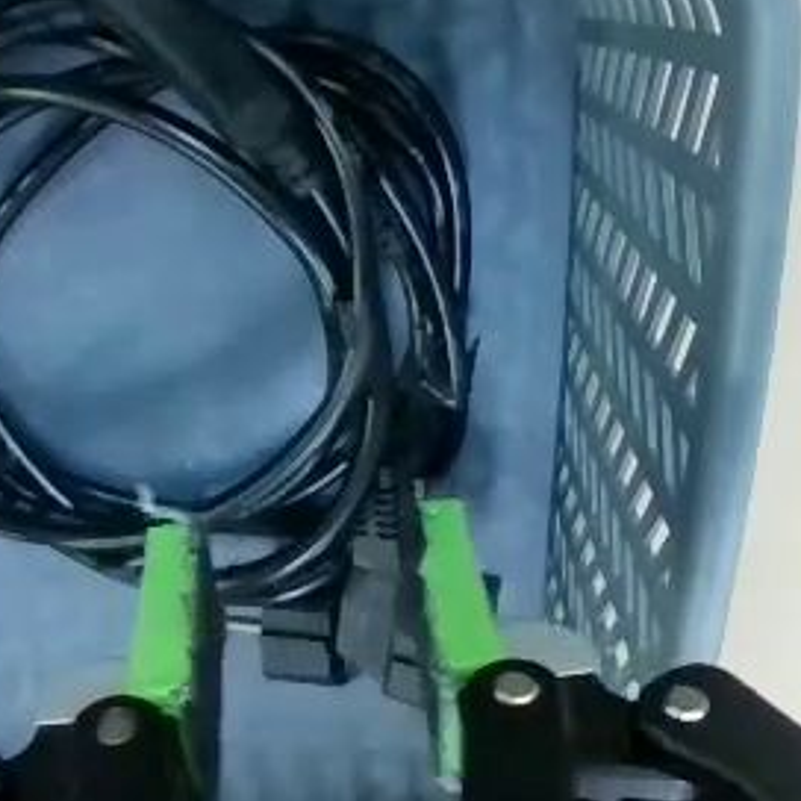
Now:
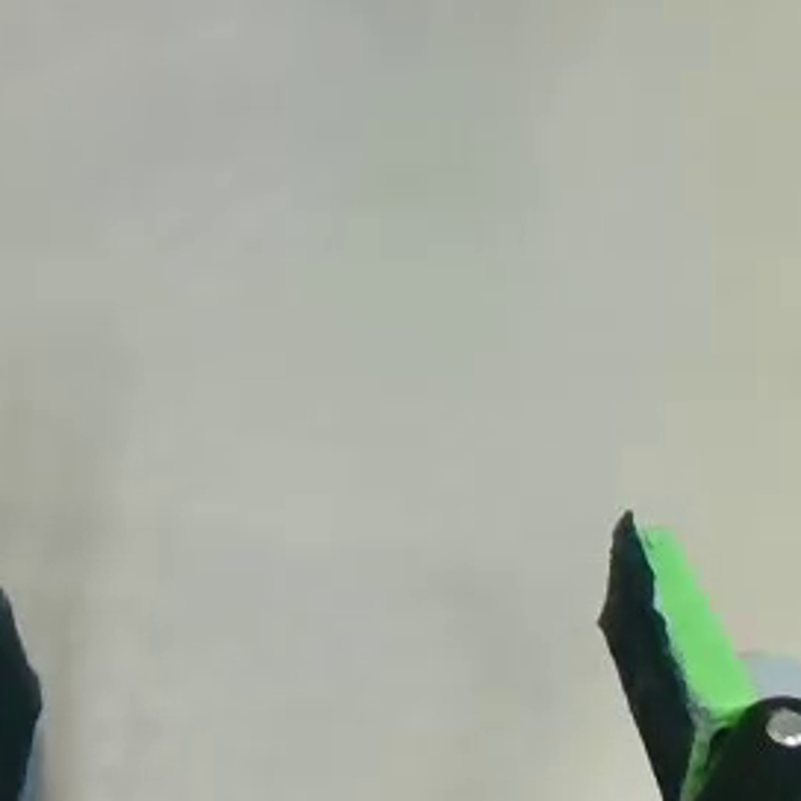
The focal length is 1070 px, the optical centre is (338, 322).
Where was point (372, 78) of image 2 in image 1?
out of view
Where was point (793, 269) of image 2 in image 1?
out of view
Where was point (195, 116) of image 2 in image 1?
out of view
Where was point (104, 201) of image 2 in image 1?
out of view
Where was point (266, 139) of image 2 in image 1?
out of view
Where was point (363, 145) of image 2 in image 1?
out of view
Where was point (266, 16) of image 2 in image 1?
out of view
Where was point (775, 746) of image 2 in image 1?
on the gripper
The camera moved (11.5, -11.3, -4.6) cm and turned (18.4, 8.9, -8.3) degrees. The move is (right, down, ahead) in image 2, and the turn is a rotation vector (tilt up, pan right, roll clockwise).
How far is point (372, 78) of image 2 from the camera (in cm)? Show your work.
Same point in image 1: out of view, so can't triangulate
Depth: about 30.7 cm
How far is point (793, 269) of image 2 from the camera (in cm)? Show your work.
Same point in image 1: out of view, so can't triangulate
Depth: about 31.4 cm
